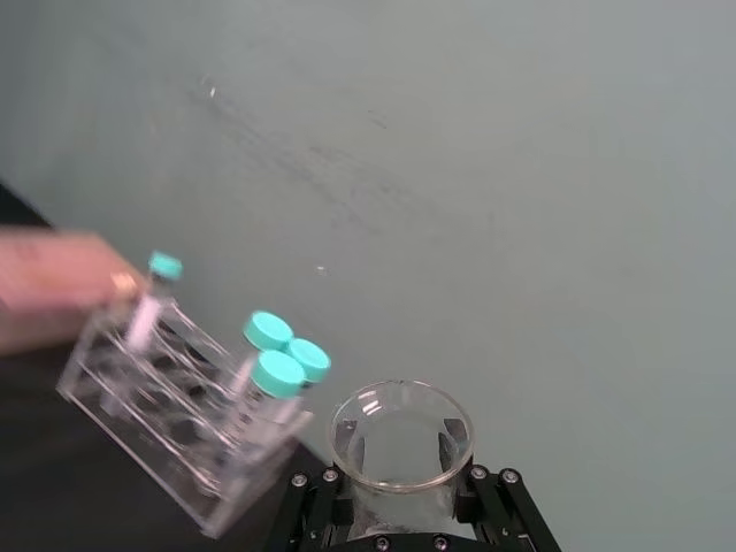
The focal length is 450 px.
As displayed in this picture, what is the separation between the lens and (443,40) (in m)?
0.614

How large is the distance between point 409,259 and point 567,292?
0.218m

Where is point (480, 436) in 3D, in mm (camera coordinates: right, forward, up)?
(163, 653, -231)

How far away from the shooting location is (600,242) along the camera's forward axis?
0.574m

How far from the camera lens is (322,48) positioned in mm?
675

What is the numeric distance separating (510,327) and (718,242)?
0.860ft

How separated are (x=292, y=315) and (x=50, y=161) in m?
0.614

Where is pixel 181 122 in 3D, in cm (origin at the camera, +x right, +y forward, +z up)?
(-32.1, 77.7, 26.7)

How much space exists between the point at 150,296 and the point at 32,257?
12.5cm

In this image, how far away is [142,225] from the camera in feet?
2.722

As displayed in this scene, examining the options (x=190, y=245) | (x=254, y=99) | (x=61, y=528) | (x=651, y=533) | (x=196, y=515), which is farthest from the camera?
(x=190, y=245)

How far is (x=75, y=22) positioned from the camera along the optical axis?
0.839 m

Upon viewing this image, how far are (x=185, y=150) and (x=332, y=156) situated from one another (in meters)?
0.280

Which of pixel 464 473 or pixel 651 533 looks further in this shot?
pixel 651 533

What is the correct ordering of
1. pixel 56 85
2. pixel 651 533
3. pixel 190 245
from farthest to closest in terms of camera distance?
pixel 56 85 > pixel 190 245 > pixel 651 533

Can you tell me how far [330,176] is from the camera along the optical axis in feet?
2.268

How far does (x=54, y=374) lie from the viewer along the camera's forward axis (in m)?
0.341

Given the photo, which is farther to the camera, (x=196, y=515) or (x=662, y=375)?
(x=662, y=375)

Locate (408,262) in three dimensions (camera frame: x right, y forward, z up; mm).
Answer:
(61, 663, 21)

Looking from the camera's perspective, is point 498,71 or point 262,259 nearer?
point 498,71

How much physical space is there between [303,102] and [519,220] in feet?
1.211

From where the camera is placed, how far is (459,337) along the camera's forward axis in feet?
2.131

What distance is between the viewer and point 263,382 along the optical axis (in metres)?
0.277
